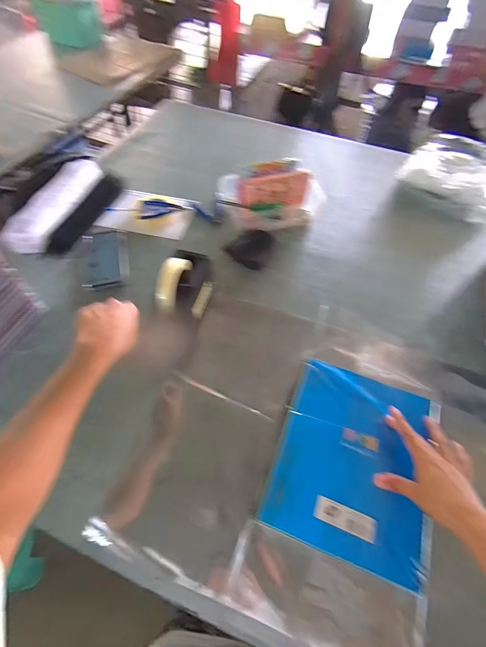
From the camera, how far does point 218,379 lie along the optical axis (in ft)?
1.99

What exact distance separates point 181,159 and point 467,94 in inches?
58.66

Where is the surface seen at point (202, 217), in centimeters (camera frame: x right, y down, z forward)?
(-10.1, -26.4, 76.9)

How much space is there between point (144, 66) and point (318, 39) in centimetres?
115.6

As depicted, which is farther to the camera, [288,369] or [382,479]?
[288,369]

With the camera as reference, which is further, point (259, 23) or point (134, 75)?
point (134, 75)

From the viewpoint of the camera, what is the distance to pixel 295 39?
5.496 ft

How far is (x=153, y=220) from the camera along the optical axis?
2.526 feet

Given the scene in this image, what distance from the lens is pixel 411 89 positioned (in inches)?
80.46

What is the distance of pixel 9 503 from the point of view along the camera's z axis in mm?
284

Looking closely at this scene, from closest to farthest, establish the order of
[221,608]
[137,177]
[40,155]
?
1. [221,608]
2. [137,177]
3. [40,155]

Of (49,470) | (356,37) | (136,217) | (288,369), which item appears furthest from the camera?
(356,37)

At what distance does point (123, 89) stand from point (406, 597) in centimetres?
268.3

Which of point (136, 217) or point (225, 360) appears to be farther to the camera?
point (136, 217)

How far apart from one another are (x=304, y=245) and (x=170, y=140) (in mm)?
695

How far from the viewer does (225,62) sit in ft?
6.20

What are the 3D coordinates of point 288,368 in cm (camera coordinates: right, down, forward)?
(9.0, 8.8, 60.5)

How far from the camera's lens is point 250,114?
2239mm

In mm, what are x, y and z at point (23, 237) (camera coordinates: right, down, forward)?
(-494, -195, 695)

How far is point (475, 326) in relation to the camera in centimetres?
66.3

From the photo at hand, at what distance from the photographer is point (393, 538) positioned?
0.38 m

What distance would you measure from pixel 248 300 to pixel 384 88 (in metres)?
2.33

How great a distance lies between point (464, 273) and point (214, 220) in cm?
64.6
